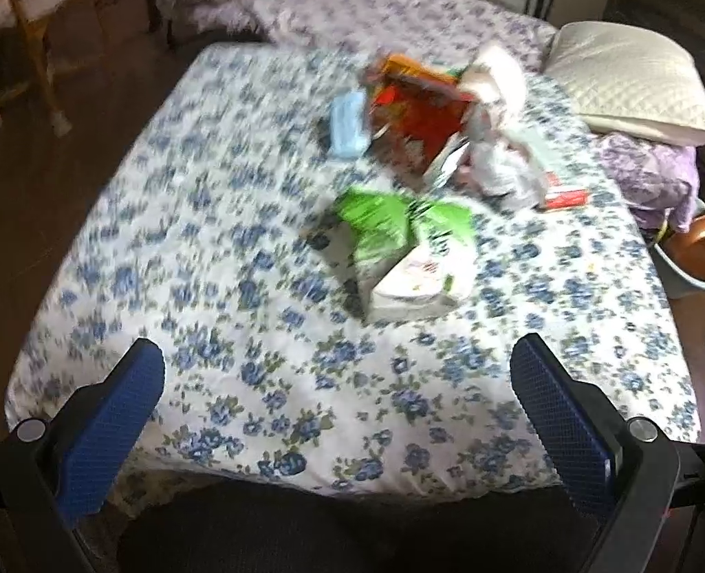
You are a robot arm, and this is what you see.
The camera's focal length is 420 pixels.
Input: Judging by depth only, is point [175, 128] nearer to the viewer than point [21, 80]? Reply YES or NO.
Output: YES
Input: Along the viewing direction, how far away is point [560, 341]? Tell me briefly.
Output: Depth: 26.8cm.
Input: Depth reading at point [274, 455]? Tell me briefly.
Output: About 21.9cm.
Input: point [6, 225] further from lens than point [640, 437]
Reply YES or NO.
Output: YES
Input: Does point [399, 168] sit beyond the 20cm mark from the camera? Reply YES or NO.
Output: YES
